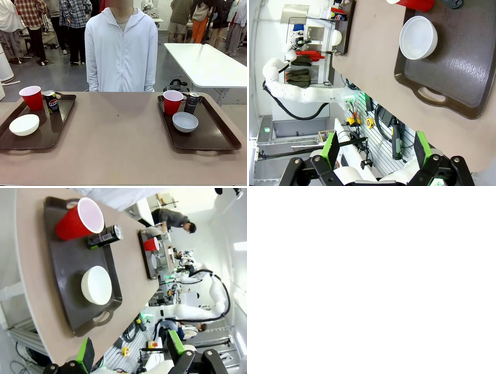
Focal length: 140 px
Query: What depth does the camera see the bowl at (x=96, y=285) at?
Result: 385 millimeters
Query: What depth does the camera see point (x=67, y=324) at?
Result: 336 millimeters
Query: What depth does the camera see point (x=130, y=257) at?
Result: 795 millimeters
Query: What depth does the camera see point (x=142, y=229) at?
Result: 1136 millimeters
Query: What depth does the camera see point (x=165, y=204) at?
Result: 3638 millimeters
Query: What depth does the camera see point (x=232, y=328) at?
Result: 3321 millimeters
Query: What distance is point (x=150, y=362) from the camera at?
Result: 1008 millimeters
